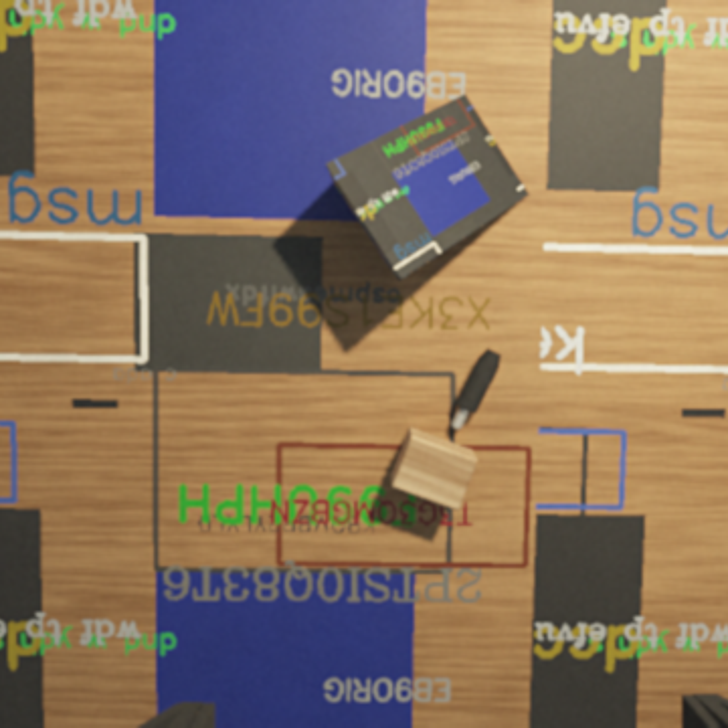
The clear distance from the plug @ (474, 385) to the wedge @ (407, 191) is 0.052 m.
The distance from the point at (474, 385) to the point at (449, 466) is 0.042 m.
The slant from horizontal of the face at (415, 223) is 35°.
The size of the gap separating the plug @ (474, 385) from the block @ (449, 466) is 0.008 m.
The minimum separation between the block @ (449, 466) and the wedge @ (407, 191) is 0.074 m.
